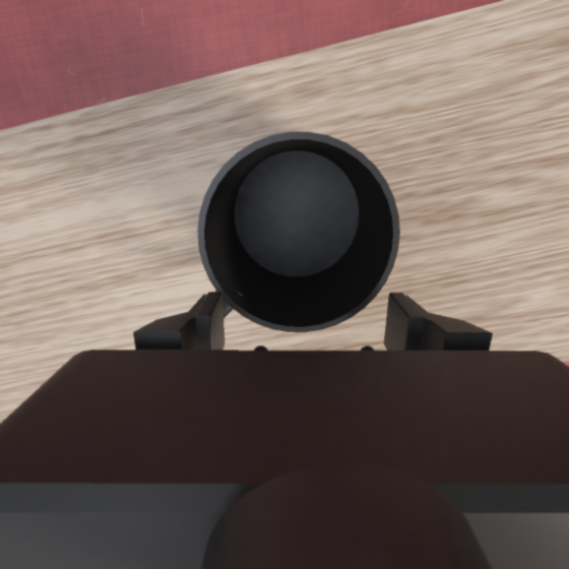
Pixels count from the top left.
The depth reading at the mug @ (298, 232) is 25.0 centimetres.
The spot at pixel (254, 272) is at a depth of 23.3 centimetres.
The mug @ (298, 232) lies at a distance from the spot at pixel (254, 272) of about 4.4 centimetres.
